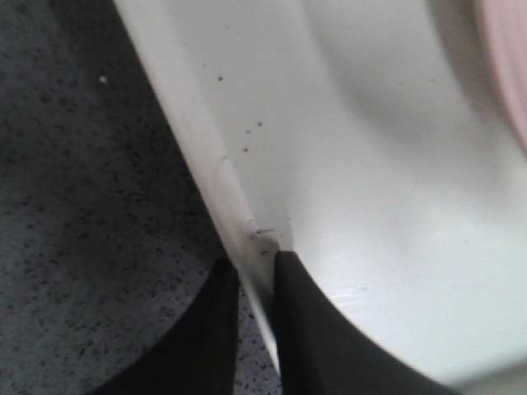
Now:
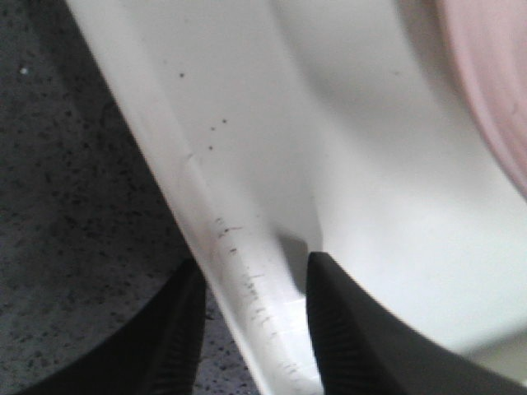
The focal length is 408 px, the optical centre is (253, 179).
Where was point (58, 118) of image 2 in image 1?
[129, 122]
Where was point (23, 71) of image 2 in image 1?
[102, 79]
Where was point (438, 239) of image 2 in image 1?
[475, 253]
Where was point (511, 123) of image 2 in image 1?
out of view
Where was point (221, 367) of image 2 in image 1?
[261, 366]
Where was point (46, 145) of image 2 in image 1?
[116, 147]
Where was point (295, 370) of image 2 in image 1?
hidden
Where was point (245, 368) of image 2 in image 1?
hidden
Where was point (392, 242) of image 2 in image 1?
[430, 253]
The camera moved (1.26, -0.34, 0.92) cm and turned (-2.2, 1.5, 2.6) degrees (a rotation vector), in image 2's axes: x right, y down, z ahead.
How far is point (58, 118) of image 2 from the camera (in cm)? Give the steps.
Match in image 1: (129, 122)
Lens distortion: small
With the camera's turn undone = (129, 122) rotated by (2.2, -1.5, -2.6) degrees = (114, 111)
Shift in x = 114 − 58 = 56 px
Pixels from centre = 114 − 253 = -139 px
Depth = (focal length × move right − pixels from centre × move ahead) ÷ shift = (408 × 1.26 − (-139) × 0.92) ÷ 56 = (514.08 − (-127.88)) ÷ 56 = 641.96 ÷ 56 = 11.5 cm
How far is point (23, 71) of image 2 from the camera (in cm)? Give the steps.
Match in image 1: (102, 79)
Lens distortion: small
With the camera's turn undone = (102, 79) rotated by (2.2, -1.5, -2.6) degrees = (83, 68)
Shift in x = 83 − 23 = 60 px
Pixels from centre = 83 − 253 = -170 px
Depth = (focal length × move right − pixels from centre × move ahead) ÷ shift = (408 × 1.26 − (-170) × 0.92) ÷ 60 = (514.08 − (-156.4)) ÷ 60 = 670.48 ÷ 60 = 11.2 cm
